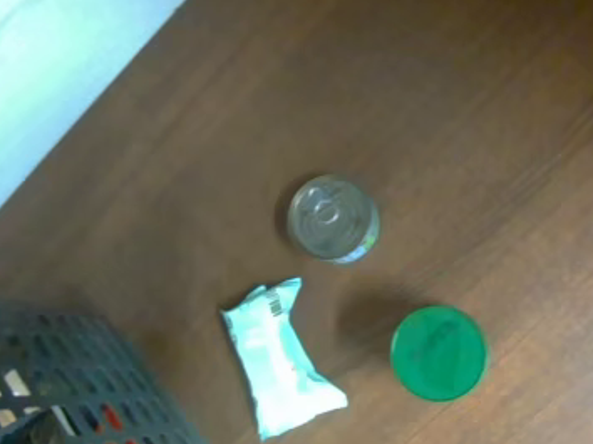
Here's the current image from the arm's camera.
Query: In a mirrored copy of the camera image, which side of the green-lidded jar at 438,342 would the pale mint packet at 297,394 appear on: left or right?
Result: Right
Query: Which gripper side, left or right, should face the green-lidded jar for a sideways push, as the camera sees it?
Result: Right
